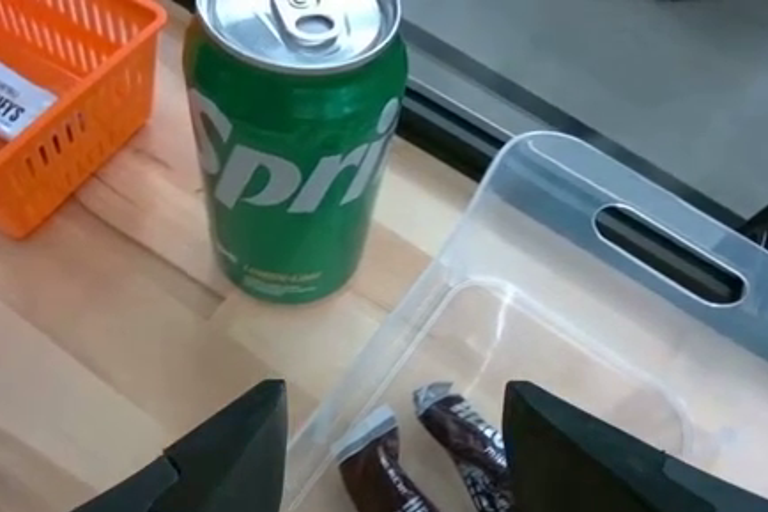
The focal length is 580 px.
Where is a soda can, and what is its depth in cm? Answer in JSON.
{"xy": [296, 62], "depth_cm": 14.1}
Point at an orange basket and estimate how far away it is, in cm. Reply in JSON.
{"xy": [76, 45], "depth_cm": 27.2}
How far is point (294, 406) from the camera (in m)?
0.23
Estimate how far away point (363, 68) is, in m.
0.15
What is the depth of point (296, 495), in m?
0.21
